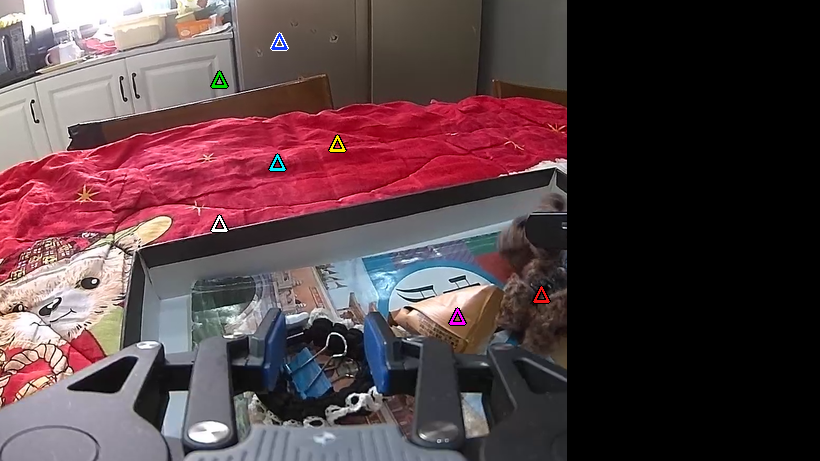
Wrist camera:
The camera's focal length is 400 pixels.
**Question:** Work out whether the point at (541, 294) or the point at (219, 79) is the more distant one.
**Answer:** The point at (219, 79).

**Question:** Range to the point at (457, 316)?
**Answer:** 0.148 meters.

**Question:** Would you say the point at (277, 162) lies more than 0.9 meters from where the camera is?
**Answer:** No.

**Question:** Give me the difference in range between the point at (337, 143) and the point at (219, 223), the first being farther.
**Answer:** 0.115 meters.

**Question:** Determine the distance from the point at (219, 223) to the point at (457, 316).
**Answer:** 0.198 meters.

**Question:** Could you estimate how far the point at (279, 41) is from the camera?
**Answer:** 1.182 meters.

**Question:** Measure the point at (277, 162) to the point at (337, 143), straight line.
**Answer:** 0.081 meters.

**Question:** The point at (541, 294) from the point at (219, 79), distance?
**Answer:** 1.589 meters.

